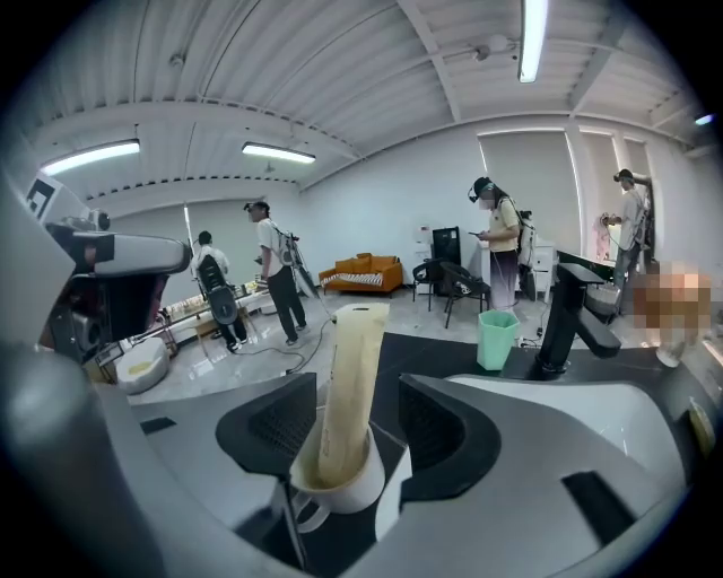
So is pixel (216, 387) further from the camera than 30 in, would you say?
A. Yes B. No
A.
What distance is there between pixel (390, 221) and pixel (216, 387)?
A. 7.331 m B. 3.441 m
B.
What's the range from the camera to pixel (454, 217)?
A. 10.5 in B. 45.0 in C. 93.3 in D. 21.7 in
C.
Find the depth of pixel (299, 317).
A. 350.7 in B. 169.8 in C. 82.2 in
C.
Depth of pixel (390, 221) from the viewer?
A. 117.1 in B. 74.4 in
A.
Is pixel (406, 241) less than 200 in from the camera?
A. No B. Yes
B.
